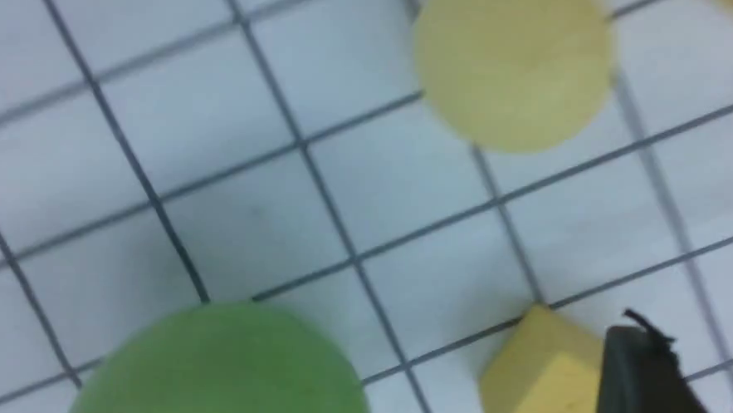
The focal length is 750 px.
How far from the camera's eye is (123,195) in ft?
0.780

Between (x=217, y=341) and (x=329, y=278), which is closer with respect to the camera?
(x=217, y=341)

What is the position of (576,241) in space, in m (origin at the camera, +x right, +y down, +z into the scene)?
(0.067, 0.011, 0.235)

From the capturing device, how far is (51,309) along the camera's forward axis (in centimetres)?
24.5

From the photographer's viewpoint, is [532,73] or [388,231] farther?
[388,231]

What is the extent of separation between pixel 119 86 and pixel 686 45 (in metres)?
0.173

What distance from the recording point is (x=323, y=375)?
0.198 metres

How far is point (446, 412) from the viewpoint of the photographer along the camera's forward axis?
0.813 ft

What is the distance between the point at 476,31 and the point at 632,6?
5.7 centimetres

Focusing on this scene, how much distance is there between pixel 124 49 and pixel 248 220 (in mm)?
63

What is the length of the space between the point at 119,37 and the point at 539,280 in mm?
150

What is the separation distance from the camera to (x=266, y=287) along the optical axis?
0.797 ft

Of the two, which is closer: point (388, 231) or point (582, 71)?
point (582, 71)

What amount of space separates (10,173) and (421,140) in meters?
0.127

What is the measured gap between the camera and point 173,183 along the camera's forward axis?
23.6 cm

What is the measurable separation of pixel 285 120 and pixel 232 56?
0.025 meters

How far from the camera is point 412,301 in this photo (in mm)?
241

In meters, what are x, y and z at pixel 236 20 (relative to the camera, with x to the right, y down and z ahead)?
(-0.039, -0.056, 0.228)

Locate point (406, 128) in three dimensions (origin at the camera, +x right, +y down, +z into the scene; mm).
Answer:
(12, -24, 231)

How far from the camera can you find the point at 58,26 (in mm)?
230

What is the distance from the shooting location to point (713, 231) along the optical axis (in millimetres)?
233
